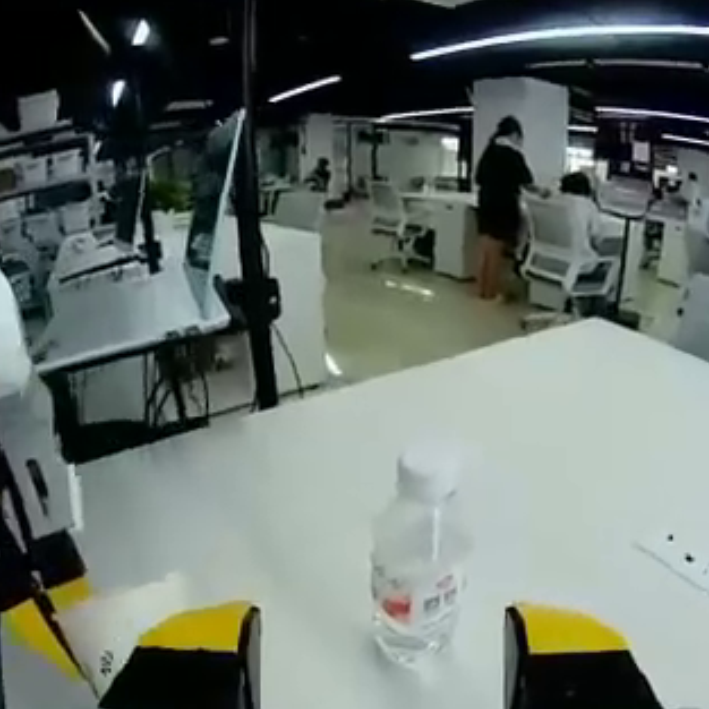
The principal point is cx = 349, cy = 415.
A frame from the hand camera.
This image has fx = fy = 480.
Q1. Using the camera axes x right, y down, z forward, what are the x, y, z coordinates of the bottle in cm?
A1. [2.7, 9.3, 25.8]

